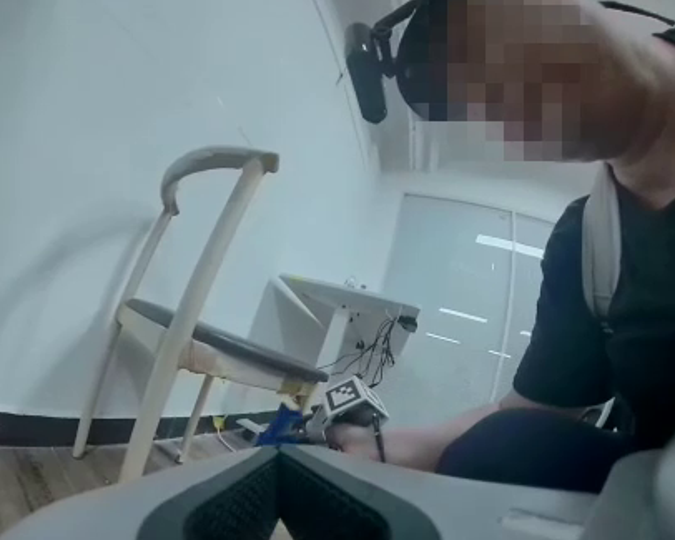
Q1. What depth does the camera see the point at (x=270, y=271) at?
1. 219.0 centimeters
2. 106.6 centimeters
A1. 2. 106.6 centimeters

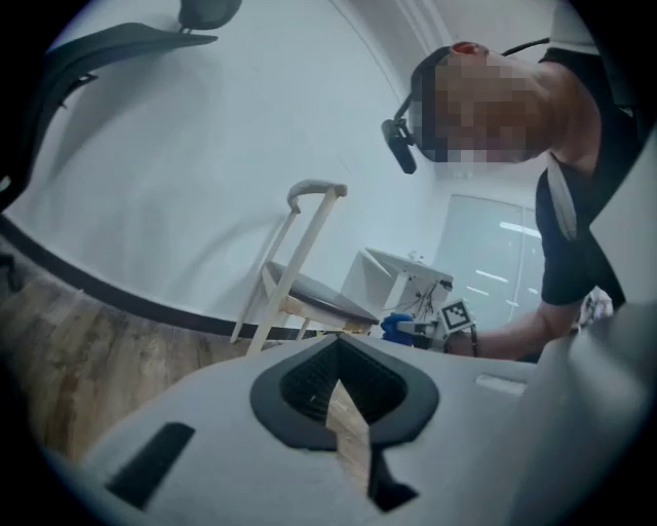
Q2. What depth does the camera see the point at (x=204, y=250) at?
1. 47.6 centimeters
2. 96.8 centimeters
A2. 1. 47.6 centimeters

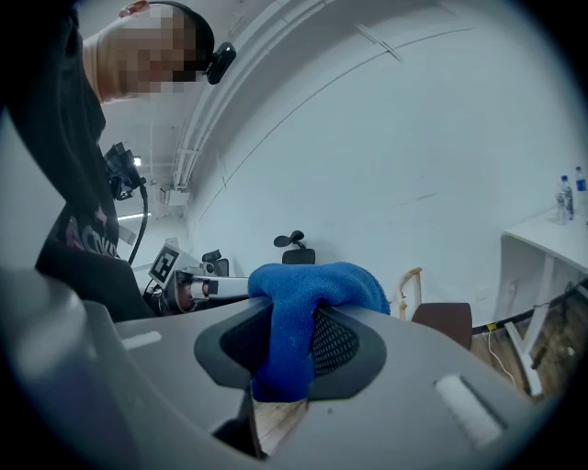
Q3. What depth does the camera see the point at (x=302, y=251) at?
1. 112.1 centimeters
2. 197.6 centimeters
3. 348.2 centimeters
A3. 1. 112.1 centimeters

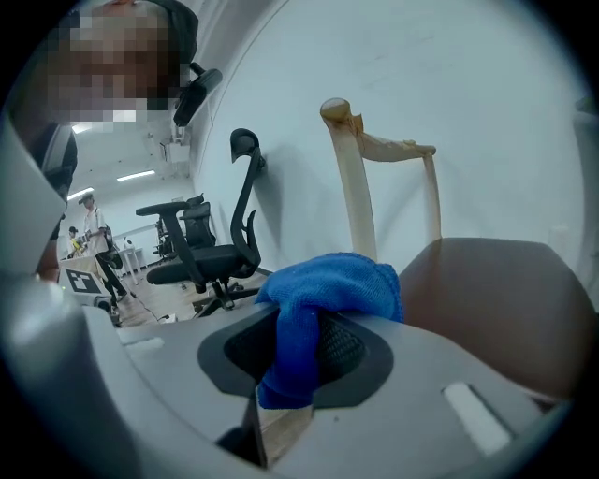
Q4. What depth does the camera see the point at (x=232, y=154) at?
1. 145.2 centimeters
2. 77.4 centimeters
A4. 2. 77.4 centimeters

